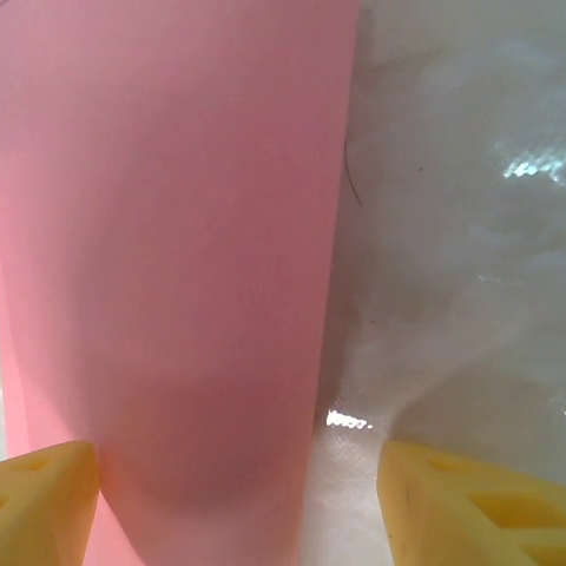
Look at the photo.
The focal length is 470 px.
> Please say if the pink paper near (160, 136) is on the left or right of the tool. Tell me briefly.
To bring the tool in line with the pink paper near (160, 136), nudge it left.
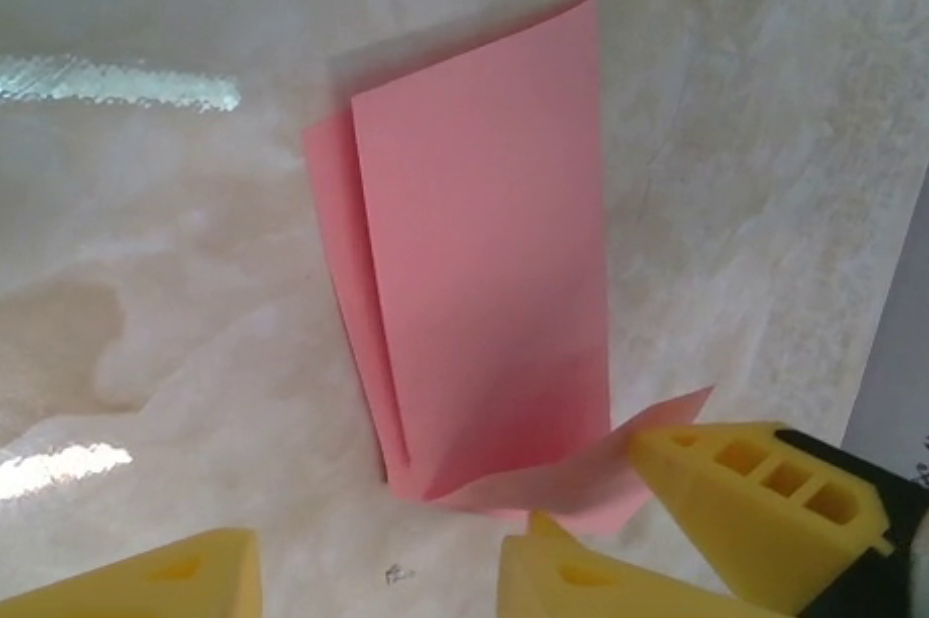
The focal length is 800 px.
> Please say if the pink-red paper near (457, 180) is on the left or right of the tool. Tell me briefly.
To bring the tool in line with the pink-red paper near (457, 180), nudge it right.
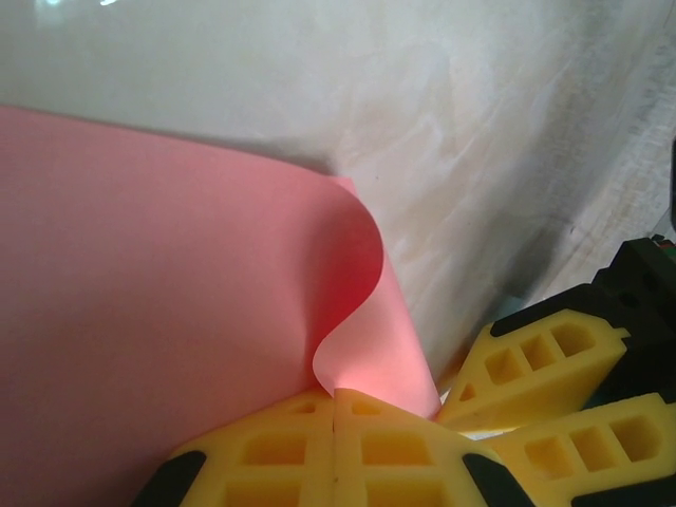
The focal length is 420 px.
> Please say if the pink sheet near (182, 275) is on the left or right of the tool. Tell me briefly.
To bring the tool in line with the pink sheet near (182, 275), nudge it left.
